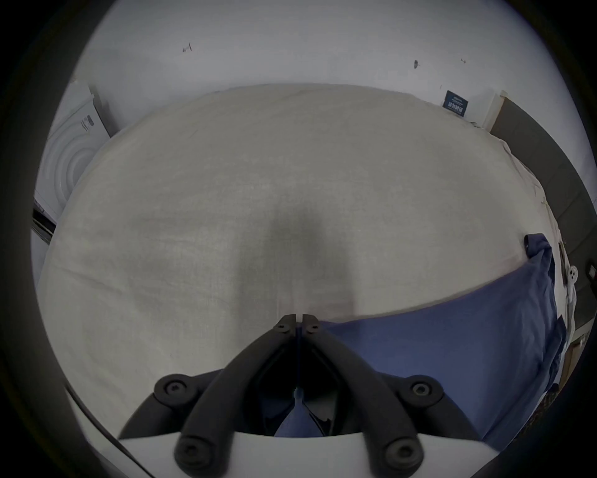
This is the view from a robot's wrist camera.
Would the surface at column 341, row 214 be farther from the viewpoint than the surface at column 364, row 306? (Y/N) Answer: Y.
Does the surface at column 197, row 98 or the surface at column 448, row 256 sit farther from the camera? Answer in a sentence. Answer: The surface at column 197, row 98 is more distant.
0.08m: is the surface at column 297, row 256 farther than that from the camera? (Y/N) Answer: Y.
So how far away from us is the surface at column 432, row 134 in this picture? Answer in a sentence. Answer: It's 0.272m away.
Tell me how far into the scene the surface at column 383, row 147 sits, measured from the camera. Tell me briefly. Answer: Roughly 0.220m from the viewpoint.
